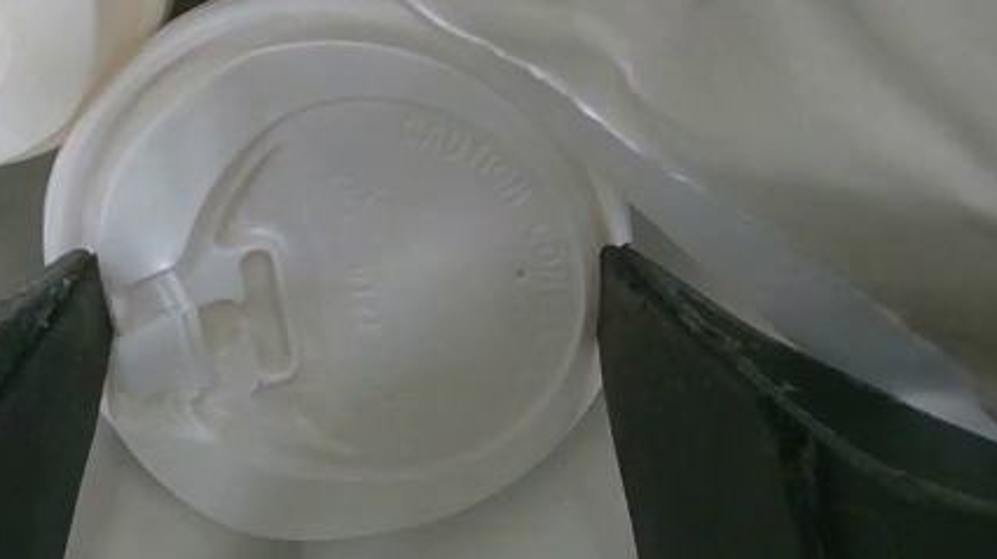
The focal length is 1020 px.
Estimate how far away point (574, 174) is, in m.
0.14
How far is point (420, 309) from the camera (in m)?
0.15
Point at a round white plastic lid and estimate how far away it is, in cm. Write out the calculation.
Position in the image: (328, 211)
Edges: (135, 62), (512, 478)
Size in the image = sqrt((512 - 135)^2 + (478 - 62)^2) = 561 px
Real size: about 8.3 cm
Distance from the camera = focal length * real size / size in the image = 1020 * 8.3 / 561 = 15.1 cm
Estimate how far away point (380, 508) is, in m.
0.15
